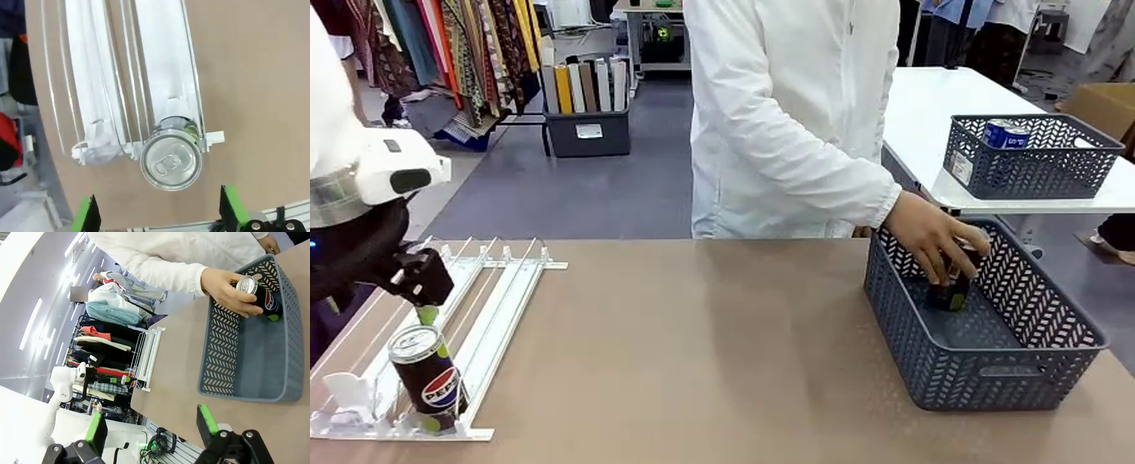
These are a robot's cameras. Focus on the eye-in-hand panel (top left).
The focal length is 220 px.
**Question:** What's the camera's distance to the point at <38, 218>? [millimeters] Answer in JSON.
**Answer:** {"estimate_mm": 1340}

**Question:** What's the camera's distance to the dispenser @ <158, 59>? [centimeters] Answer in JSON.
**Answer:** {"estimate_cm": 31.8}

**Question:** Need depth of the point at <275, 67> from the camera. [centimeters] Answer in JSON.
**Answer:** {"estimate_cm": 30.1}

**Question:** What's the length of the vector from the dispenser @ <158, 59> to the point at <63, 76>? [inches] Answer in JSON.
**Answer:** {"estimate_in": 6.2}

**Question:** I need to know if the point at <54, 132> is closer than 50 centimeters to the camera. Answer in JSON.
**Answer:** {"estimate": true}

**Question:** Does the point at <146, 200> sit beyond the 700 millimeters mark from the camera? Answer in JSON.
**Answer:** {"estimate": false}

